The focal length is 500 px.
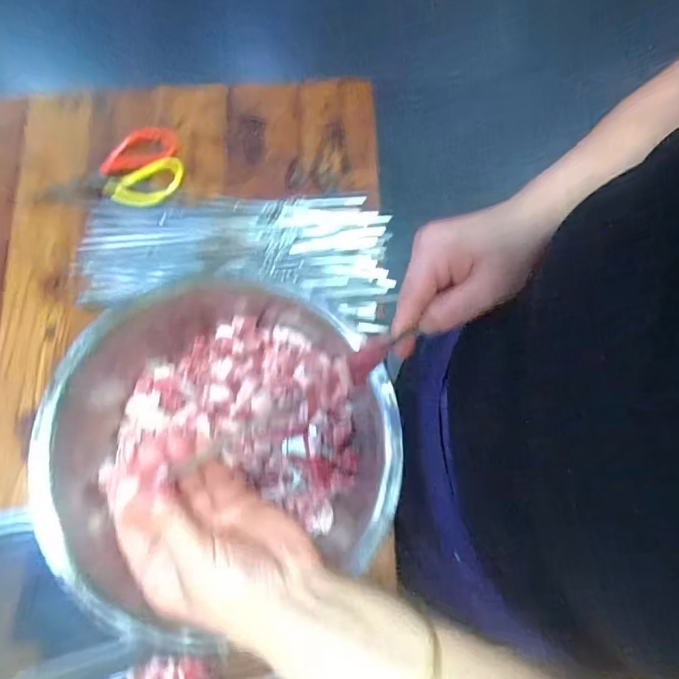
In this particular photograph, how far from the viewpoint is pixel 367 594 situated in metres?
0.285

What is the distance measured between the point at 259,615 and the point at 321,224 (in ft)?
1.486

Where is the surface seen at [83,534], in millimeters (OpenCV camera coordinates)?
(-253, 193, 489)

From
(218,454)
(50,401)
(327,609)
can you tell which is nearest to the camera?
(327,609)

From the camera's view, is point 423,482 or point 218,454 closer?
point 423,482

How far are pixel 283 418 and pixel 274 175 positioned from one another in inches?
12.37

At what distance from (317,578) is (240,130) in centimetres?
54.2

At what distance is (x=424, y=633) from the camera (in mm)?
277

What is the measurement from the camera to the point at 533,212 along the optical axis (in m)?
0.332

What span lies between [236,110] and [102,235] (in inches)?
9.01

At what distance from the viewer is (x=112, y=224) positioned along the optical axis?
0.603 metres

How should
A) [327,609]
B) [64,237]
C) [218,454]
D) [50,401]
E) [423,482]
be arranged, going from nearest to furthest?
[327,609]
[423,482]
[50,401]
[218,454]
[64,237]

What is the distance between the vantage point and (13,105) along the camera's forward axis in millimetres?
627

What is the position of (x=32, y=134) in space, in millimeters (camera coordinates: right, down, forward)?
(-372, -248, 600)

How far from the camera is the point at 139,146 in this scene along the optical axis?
2.069 feet

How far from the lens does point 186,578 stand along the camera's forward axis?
0.264 meters

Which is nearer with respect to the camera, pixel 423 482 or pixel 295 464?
pixel 423 482

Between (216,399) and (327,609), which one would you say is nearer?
(327,609)

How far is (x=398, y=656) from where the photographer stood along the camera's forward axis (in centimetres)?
26.5

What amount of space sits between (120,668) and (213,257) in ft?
1.458

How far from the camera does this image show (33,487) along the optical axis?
0.447 m

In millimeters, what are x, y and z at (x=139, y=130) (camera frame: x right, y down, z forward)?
(-256, -268, 635)

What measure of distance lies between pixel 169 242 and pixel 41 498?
1.021 feet
